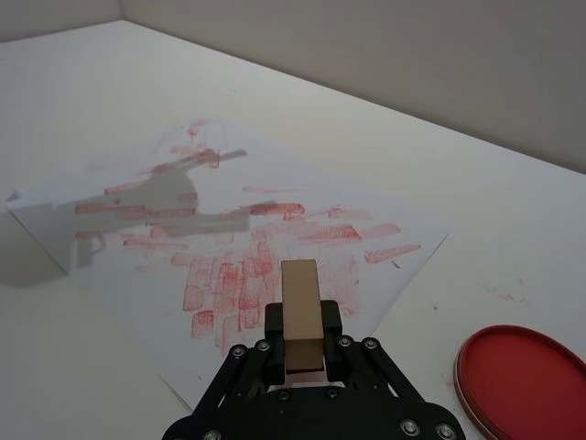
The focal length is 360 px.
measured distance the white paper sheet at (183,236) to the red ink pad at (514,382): 21.4 cm
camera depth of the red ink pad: 17.1 cm
